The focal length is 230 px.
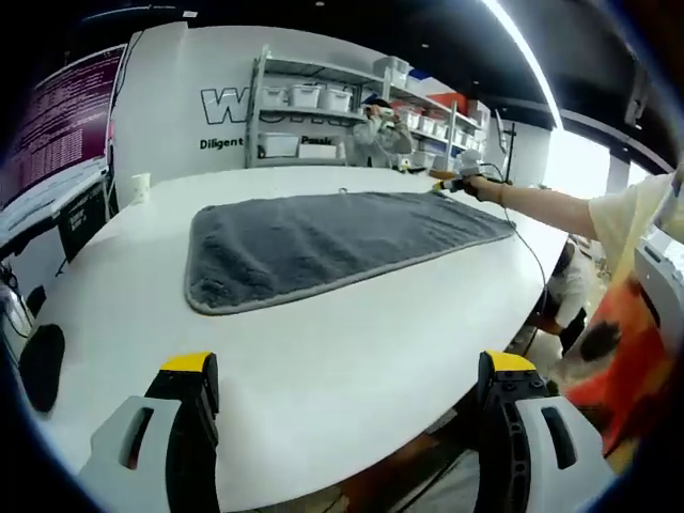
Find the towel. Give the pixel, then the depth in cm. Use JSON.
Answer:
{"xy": [320, 248], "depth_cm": 27.3}

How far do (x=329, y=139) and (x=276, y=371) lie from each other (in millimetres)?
3171

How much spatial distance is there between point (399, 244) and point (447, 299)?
11.6 cm

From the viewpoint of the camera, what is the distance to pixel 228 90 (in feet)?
5.975

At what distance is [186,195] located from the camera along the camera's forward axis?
0.511 metres

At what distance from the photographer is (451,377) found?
13.2 cm

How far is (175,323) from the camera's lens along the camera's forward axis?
0.145 metres

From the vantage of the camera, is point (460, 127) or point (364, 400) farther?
point (460, 127)

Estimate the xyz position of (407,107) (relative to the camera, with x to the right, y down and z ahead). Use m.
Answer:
(1.026, -2.482, 3.096)

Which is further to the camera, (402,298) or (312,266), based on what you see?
(312,266)

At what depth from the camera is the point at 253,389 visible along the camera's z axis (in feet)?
0.374

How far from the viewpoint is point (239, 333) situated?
15.2cm

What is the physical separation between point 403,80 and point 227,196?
3039 millimetres

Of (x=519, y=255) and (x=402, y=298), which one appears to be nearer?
(x=402, y=298)

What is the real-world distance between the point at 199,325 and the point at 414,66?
14.676 ft

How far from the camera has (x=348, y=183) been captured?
0.742m

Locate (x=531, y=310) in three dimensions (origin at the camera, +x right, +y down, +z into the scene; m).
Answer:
(0.226, 0.066, 0.201)

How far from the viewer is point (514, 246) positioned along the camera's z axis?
0.387 meters
